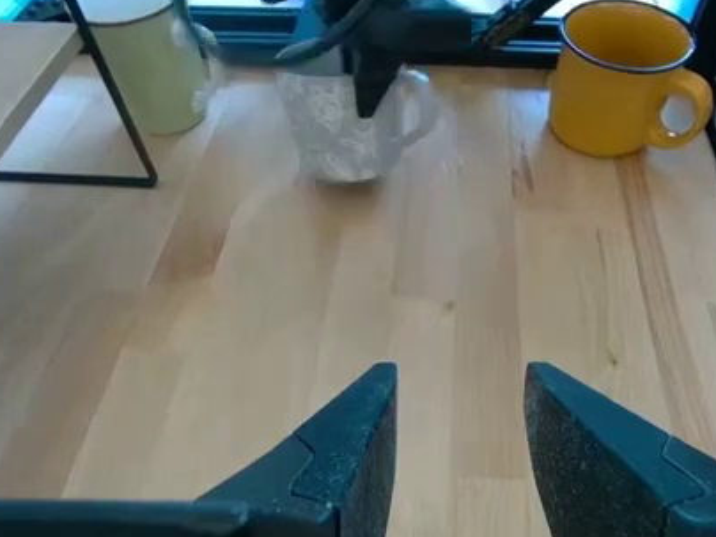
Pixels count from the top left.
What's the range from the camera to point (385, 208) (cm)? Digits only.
49.5

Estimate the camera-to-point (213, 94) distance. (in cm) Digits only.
61.2

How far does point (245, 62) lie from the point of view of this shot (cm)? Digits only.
64.8

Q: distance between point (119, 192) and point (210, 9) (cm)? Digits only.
27.7

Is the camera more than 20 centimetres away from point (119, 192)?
yes

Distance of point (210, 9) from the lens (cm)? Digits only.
68.0

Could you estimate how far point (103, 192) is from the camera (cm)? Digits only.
53.2

